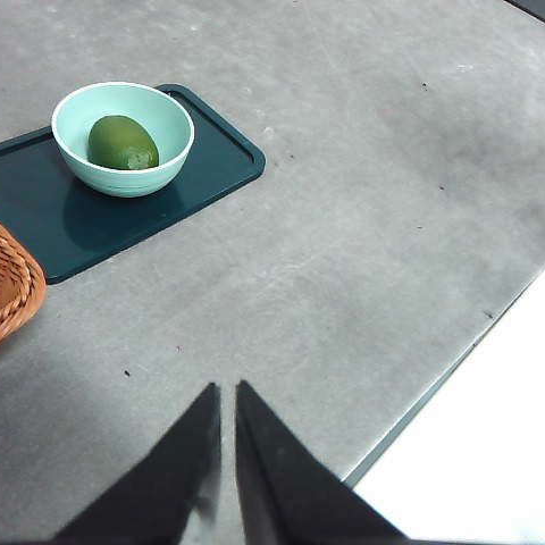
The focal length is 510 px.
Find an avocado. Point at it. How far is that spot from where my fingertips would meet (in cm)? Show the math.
Where the fingertips would meet: pixel (233, 396), depth ≈ 12.3 cm
Avocado: pixel (120, 144), depth ≈ 45.9 cm
Ahead = object depth − fingertip depth = 45.9 − 12.3 = 33.6 cm
Right of the fingertips ≈ -9.7 cm
Down from the fingertips ≈ -14.4 cm
Straight-line distance = √(ahead² + right² + down²) = √(33.6² + (-9.7)² + (-14.4)²) = 37.8 cm
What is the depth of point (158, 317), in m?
0.410
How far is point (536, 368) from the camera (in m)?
0.437
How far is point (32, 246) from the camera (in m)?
0.428
